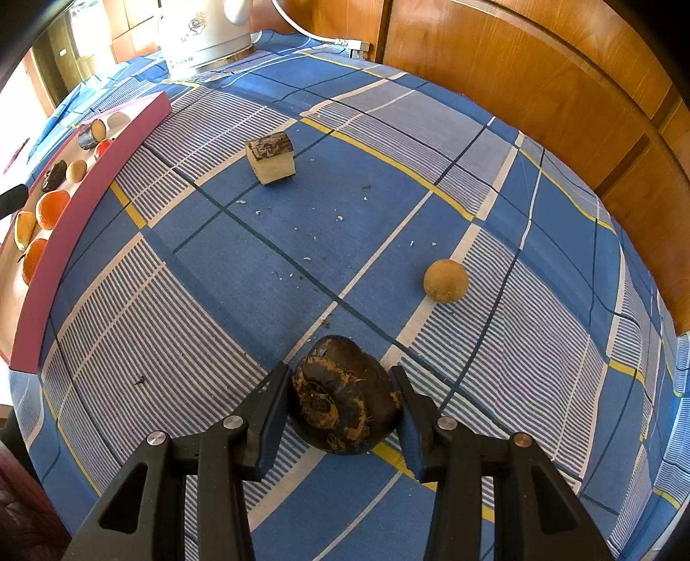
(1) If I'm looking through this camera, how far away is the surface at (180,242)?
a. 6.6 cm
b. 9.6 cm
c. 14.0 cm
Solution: c
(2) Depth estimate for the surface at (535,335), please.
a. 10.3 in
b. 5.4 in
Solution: b
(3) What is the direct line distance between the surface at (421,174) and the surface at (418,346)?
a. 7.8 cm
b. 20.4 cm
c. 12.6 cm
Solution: c
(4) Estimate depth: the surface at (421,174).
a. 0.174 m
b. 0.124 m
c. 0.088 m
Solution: a
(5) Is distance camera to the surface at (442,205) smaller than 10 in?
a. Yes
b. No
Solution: a
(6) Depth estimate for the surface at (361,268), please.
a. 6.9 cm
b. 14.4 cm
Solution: b
